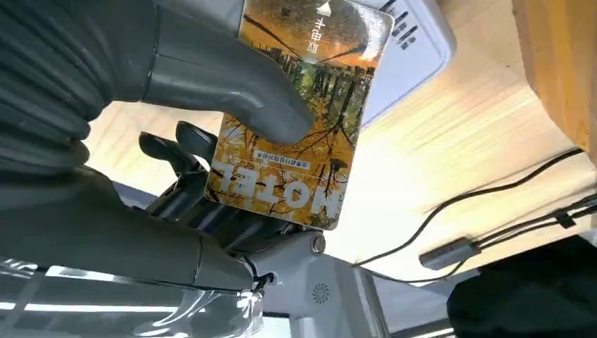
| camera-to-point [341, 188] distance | 12.9 centimetres |
